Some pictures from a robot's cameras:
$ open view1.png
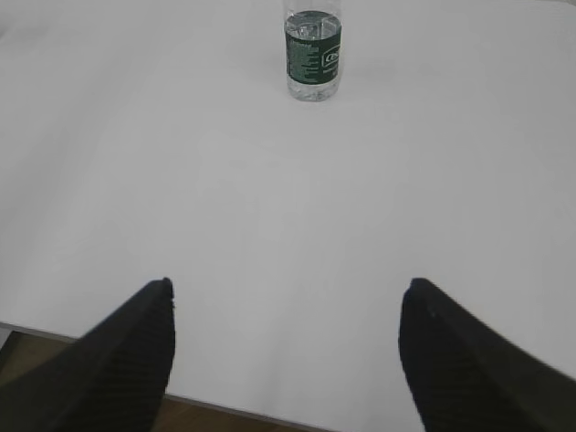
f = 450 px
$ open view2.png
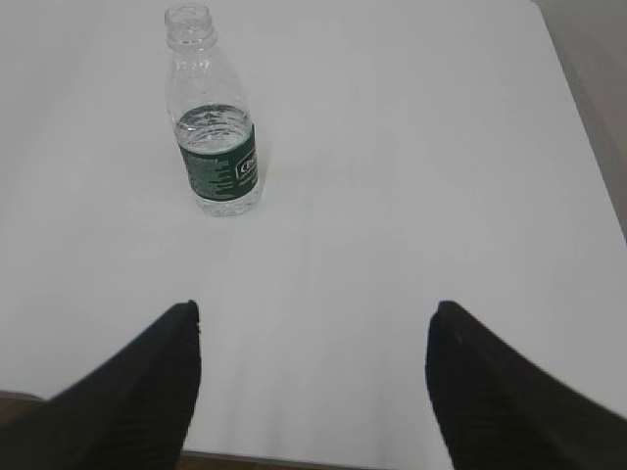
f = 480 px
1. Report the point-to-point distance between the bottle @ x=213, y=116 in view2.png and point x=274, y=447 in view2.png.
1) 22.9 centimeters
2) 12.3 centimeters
1
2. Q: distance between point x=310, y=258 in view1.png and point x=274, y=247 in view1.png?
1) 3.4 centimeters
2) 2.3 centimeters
1
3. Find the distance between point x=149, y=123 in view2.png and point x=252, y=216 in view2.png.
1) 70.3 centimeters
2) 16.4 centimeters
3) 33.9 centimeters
2
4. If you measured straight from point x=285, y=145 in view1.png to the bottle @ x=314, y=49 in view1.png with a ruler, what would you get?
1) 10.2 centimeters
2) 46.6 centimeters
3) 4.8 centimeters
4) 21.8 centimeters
1
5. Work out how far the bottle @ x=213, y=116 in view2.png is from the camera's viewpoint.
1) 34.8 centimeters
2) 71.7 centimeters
1
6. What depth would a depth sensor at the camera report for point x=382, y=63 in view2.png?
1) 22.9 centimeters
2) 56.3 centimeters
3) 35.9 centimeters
2
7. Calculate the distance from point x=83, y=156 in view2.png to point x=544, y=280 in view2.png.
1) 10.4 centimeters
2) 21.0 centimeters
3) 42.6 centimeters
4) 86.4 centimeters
3
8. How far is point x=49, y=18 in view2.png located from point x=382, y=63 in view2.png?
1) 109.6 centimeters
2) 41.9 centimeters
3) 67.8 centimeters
2
